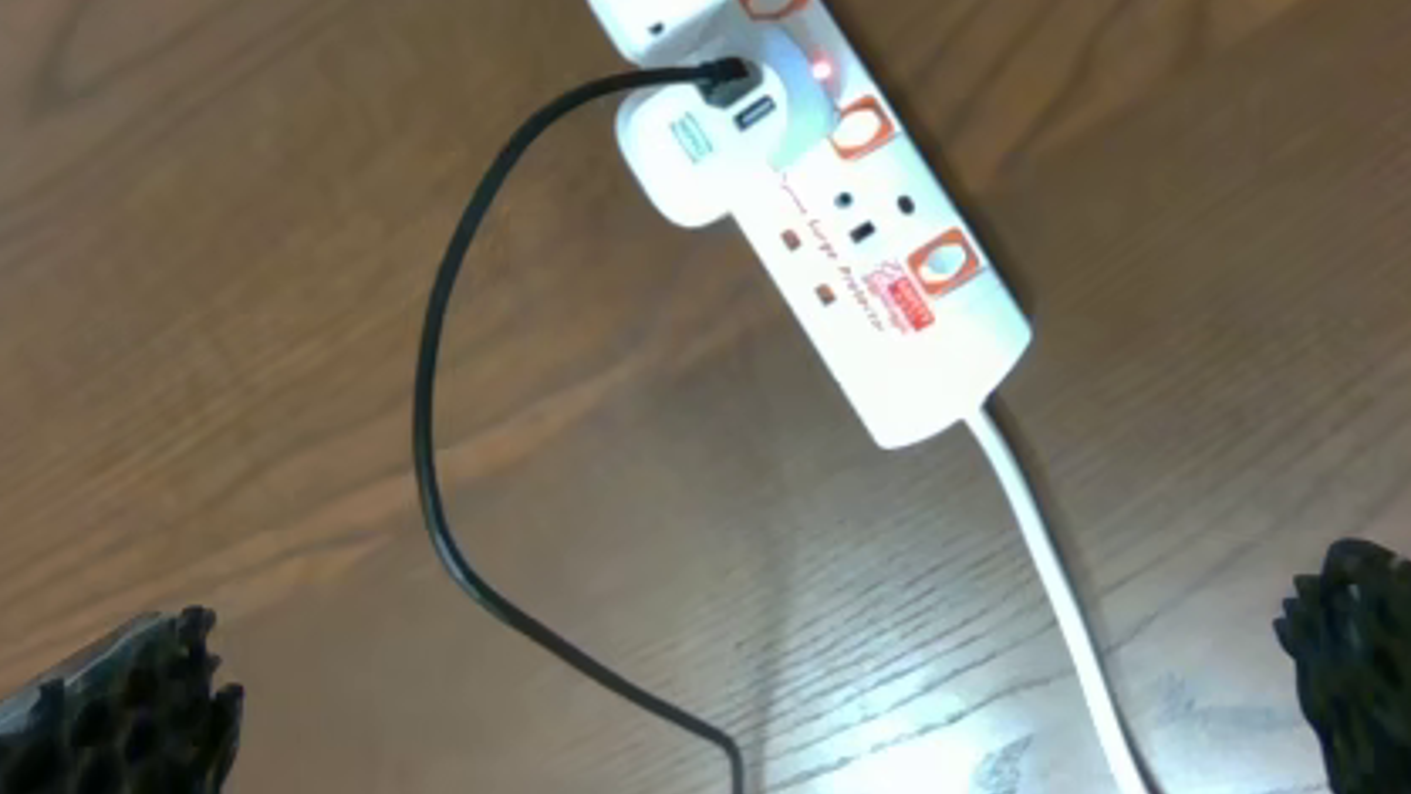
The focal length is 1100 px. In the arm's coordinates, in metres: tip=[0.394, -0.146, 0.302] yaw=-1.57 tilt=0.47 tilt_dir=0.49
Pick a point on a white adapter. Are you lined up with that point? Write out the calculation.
White adapter: pixel (788, 157)
Where the gripper would land: (914, 354)
Error right in the image ~ -0.039 m
Error up in the image ~ 0.066 m
Image right, in the arm's axes = (cos(yaw), sin(yaw)) = (cos(-1.57), sin(-1.57)) = (0.001, -1.000)
Image up, in the arm's axes = (-sin(yaw), cos(yaw)) = (1.000, 0.001)
Move = error right * image right + error up * image up = -0.039 * (0.001, -1.000) + 0.066 * (1.000, 0.001) = (0.066, 0.039) m
New position = tip + move = (0.394, -0.146) + (0.066, 0.039) = (0.460, -0.107) m
Distance to move = sqrt(0.066**2 + 0.039**2) = 0.077 m
Lined up (within 0.02 m)? 0.077 >= 0.02, so no
